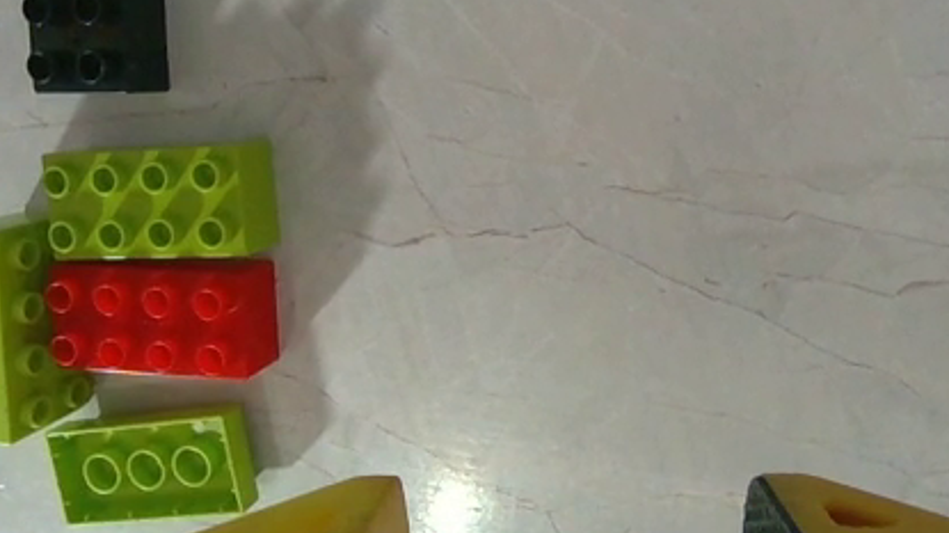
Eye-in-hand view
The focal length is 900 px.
Is the red studded rectangular brick at (174, 319) too wide to fit between gripper fingers that open to 1.4cm?
yes
Does the lime eight-stud brick at (200, 200) measure more than 1cm in width?
yes
Using the wrist camera's axes, express the position of the lime eight-stud brick at (200, 200) relative to the red studded rectangular brick at (174, 319) as left/right, up/down and forward/back distances.
right: 1.0cm, up: 3.4cm, back: 0.6cm
On screen, relative to the short lime brick at (186, 463), is the lime eight-stud brick at (200, 200) up or down?
up
